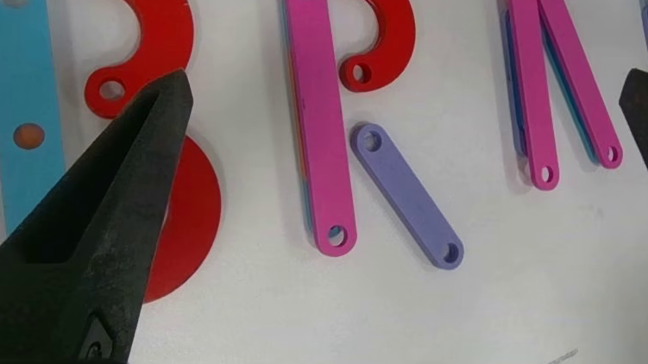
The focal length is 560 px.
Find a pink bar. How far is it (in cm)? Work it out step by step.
Location: (307, 10)
Edge pixels: (298, 115), (341, 109)
Apparent span = √((341 − 298)² + (115 − 109)²) = 43 px
Physical span ≈ 2.0 cm
Distance from the camera = focal length × physical span ÷ apparent span = 560 × 2.0 ÷ 43 = 26.0 cm
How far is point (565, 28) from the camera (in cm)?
34.2
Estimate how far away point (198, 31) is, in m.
0.240
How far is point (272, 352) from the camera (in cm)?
23.9
